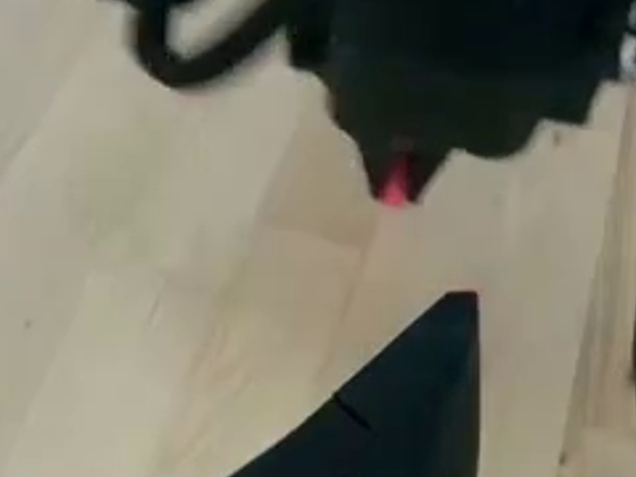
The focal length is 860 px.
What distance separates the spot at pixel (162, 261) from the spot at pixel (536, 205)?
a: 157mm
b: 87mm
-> a
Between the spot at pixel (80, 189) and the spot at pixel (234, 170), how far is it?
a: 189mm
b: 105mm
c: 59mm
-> c
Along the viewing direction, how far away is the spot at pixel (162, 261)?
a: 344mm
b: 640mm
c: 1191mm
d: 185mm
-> a
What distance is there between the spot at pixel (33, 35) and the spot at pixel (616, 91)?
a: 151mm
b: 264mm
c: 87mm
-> b
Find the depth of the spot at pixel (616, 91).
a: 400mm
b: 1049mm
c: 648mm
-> a
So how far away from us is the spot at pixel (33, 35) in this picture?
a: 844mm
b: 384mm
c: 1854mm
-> b
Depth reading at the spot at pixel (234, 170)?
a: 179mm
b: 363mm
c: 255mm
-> b
